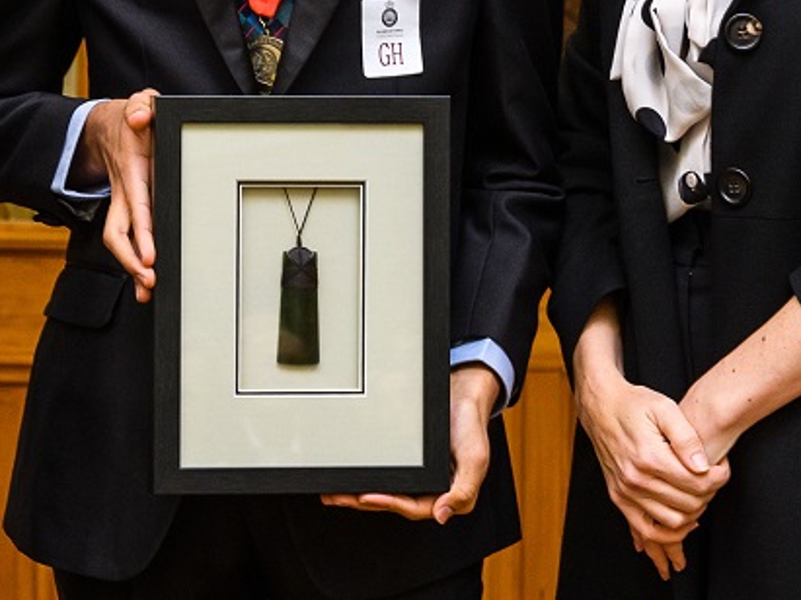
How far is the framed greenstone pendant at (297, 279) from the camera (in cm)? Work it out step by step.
Opposite edges: (289, 192), (288, 367)
Physical size ≈ 16.1 cm
Apparent size = sqrt((289 - 288)^2 + (367 - 192)^2) = 175 px
Focal length ≈ 2020 px
Distance from the camera = focal length * physical size / apparent size = 2020 * 16.1 / 175 = 185.8 cm
